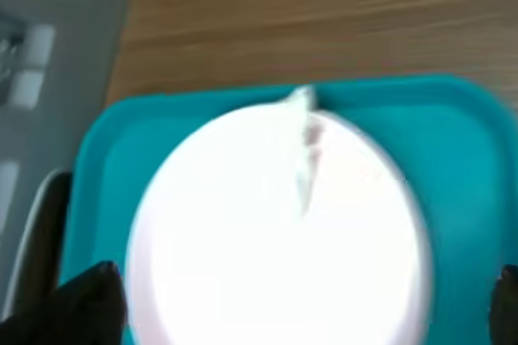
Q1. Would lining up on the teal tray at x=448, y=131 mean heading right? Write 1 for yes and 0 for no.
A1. 1

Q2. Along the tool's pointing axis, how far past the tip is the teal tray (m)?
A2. Roughly 0.172 meters ahead of the tips.

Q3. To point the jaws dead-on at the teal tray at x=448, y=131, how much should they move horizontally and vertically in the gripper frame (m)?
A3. It's 0.079 meters to the right and 0.052 meters down.

